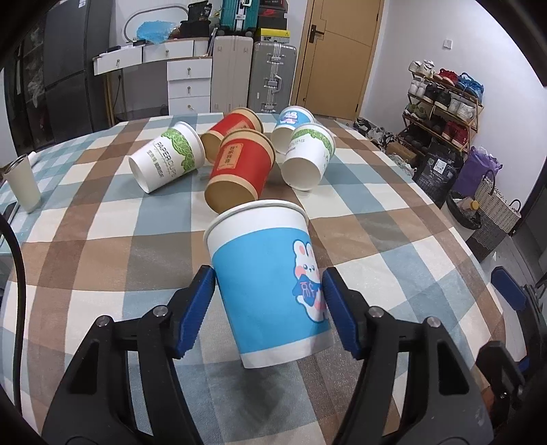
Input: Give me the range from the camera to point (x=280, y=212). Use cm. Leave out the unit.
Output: 10.9
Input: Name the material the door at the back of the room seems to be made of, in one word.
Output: Wood
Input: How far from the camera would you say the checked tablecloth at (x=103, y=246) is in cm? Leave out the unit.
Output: 16.8
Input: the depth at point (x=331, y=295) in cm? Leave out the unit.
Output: 9.2
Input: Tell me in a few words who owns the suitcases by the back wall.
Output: Can't tell from the photo
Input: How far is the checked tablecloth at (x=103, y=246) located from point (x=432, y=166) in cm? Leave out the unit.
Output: 168.8
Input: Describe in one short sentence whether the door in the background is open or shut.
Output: The door is shut.
